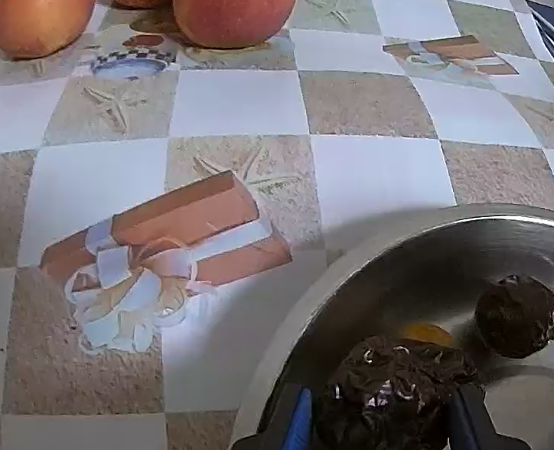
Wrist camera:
<question>Is the spot at (x=201, y=169) farther from the camera than the spot at (x=388, y=92), or is it the other way around? Answer in a sentence.</question>
<answer>The spot at (x=388, y=92) is deeper.</answer>
<question>Could you estimate how far the spot at (x=144, y=48) is from the camera? In centimetres, please. Tell me briefly.</question>
<answer>Looks like 27.0 centimetres.</answer>
<question>Give me the range from the camera to the spot at (x=203, y=280). In centimetres, please. Tell me briefly.</question>
<answer>Close to 18.0 centimetres.</answer>
